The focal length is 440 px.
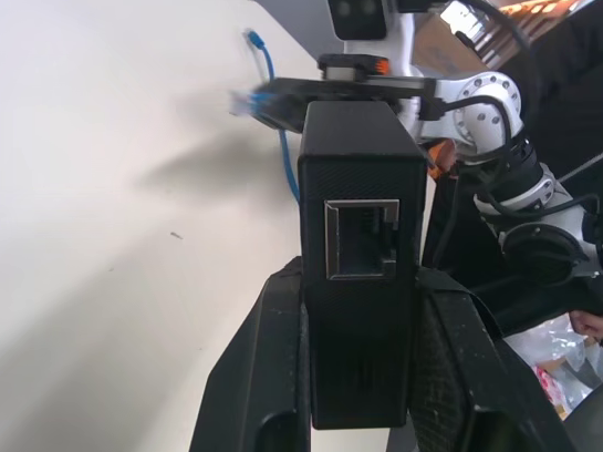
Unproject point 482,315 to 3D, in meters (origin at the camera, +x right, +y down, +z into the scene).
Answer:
(0.031, 0.015, 0.072)

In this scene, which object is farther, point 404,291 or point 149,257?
point 149,257

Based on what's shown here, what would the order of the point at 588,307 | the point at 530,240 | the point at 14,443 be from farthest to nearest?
the point at 588,307, the point at 530,240, the point at 14,443

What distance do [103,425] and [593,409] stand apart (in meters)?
0.332

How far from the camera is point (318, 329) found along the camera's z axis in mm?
80

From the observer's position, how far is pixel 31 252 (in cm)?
18.4

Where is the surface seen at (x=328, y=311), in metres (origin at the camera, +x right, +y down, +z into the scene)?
(0.005, 0.016, 0.079)

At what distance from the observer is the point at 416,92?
27.9 centimetres

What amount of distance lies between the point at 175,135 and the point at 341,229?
0.829 ft

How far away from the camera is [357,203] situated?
7.4 cm

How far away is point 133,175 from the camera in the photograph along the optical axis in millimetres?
253

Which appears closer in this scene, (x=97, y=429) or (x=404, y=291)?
(x=404, y=291)

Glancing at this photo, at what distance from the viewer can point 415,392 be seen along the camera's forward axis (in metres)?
0.081

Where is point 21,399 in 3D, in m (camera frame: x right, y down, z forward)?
(-0.095, 0.059, 0.149)

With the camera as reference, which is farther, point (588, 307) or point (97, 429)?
point (588, 307)

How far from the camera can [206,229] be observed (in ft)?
0.876

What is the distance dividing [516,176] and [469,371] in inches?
14.03

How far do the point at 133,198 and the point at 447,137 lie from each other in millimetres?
249

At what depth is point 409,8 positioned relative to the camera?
0.939 feet

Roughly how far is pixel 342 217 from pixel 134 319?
153 millimetres

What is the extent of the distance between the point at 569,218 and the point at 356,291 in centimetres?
35.6

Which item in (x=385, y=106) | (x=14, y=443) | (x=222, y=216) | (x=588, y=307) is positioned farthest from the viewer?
(x=588, y=307)

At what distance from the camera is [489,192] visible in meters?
0.385
